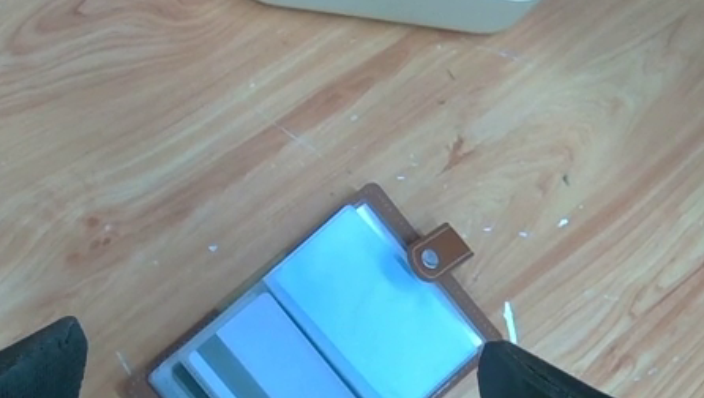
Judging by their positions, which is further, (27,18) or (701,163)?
(701,163)

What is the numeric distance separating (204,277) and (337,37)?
0.151 m

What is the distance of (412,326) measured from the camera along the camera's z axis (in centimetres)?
33.1

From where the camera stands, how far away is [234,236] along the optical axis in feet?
1.095

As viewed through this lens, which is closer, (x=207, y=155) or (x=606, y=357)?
(x=207, y=155)

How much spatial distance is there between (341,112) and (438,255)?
95 millimetres

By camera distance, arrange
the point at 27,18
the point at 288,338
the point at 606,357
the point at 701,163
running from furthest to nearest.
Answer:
the point at 701,163
the point at 606,357
the point at 27,18
the point at 288,338

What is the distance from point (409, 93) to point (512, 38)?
7.7 cm

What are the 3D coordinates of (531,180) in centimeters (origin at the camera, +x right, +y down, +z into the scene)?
(9.8, -0.9, 39.3)

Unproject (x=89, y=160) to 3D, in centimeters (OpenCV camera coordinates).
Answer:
(-12.8, -1.9, 32.2)

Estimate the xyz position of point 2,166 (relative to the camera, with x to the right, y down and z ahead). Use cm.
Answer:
(-16.5, -1.6, 30.9)

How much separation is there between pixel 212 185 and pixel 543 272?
0.184m

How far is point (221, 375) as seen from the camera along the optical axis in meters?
0.285

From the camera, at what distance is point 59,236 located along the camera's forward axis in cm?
30.8

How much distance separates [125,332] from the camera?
30.5 centimetres

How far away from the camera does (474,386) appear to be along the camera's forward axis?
1.145 ft

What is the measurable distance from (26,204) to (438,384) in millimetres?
214

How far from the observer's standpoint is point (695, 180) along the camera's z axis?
0.427m

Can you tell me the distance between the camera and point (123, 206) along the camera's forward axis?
1.054 ft

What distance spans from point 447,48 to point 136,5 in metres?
0.172

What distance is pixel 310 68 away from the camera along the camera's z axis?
37.1 centimetres

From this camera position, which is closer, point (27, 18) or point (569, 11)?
point (27, 18)

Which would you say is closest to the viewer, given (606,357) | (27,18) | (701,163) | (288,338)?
(288,338)
